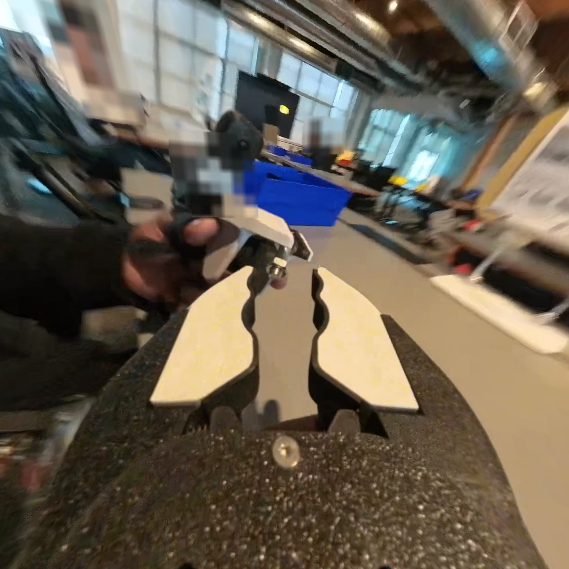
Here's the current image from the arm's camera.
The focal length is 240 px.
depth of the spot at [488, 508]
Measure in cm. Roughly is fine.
Maybe 4cm.
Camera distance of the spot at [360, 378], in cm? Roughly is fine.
That's 7cm.
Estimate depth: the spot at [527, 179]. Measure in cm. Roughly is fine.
About 49cm.
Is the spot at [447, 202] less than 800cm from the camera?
yes
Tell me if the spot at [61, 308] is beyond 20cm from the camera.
yes
